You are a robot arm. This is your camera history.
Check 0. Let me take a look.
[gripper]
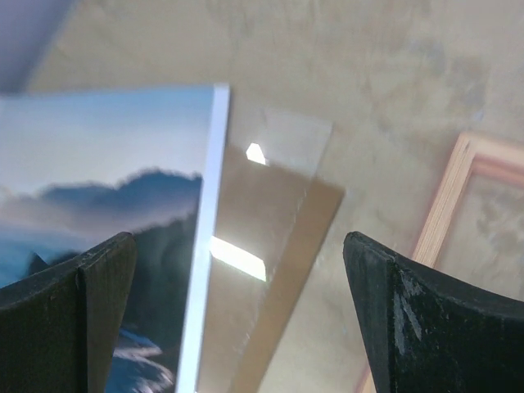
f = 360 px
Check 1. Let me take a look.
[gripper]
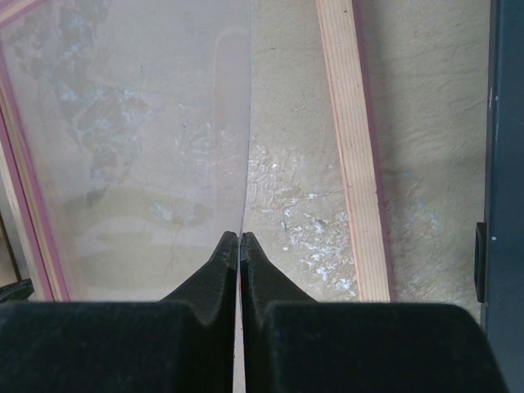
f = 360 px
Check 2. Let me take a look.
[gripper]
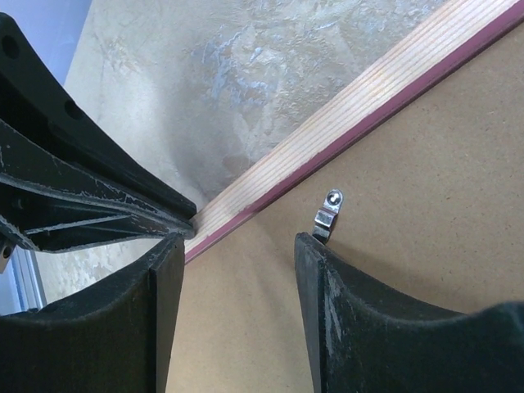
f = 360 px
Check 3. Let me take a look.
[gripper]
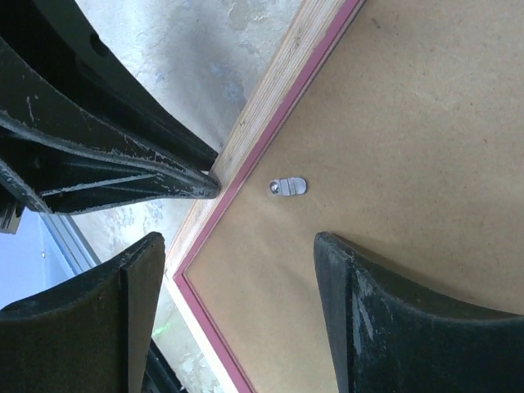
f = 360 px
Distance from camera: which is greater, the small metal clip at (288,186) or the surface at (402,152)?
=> the small metal clip at (288,186)
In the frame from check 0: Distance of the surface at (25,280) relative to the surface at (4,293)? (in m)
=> 0.010 metres
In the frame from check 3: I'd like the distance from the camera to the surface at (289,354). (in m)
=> 0.190 metres
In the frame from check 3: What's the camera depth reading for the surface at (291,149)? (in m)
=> 0.157 metres
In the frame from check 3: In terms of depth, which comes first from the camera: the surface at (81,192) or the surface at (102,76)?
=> the surface at (102,76)
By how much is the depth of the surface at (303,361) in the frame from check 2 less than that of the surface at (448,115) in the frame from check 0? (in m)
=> 0.144 metres
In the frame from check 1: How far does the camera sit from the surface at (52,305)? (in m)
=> 0.033 metres
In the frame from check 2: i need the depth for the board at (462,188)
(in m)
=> 0.120 metres
